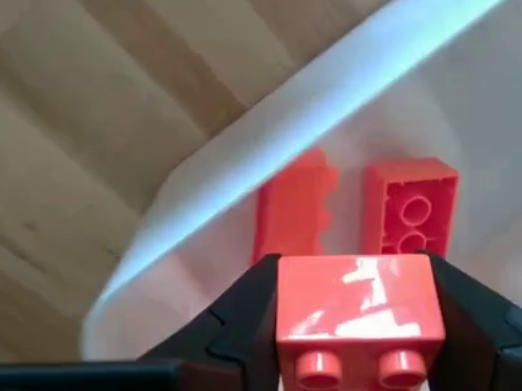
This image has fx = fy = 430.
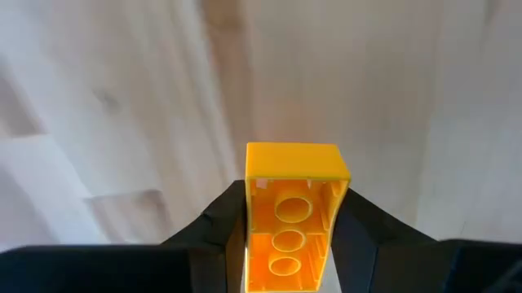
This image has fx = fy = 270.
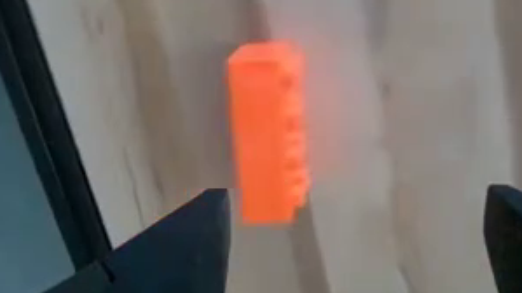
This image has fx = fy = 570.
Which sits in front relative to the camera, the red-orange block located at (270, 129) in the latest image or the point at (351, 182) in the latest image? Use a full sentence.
Looking at the red-orange block located at (270, 129) in the latest image and the point at (351, 182) in the latest image, the camera sits closer to the red-orange block located at (270, 129) in the latest image.
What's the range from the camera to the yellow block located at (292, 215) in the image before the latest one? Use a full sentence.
The yellow block located at (292, 215) in the image before the latest one is at a depth of 3.5 inches.
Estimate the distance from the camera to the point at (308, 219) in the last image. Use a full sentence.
The point at (308, 219) in the last image has a depth from the camera of 9.9 inches.
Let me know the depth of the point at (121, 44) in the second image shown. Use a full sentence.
Along the camera's viewing axis, the point at (121, 44) in the second image shown is 4.1 inches out.
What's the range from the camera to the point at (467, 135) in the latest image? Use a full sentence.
From the lens, the point at (467, 135) in the latest image is about 9.0 inches away.
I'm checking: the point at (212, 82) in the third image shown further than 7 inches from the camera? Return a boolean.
true
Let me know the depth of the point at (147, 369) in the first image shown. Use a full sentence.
Seen from the camera, the point at (147, 369) in the first image shown lies at a depth of 1.5 inches.
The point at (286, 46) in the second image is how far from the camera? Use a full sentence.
Seen from the camera, the point at (286, 46) in the second image lies at a depth of 4.1 inches.
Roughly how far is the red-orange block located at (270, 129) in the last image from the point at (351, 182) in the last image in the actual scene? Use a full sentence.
Measured in 3D, the distance from the red-orange block located at (270, 129) in the last image to the point at (351, 182) in the last image is 2.2 inches.
